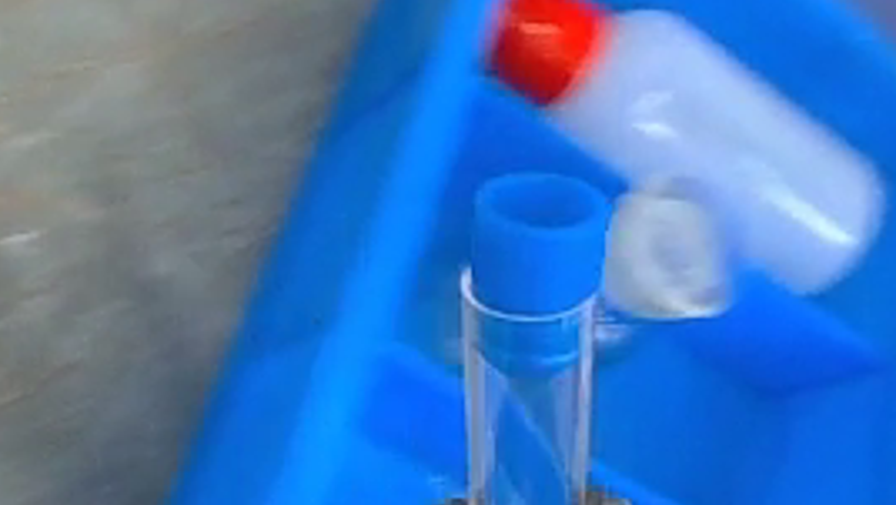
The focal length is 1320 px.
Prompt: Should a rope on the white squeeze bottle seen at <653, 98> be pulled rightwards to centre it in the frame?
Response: no

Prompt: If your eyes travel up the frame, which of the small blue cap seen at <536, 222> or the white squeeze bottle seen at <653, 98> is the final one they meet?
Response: the white squeeze bottle

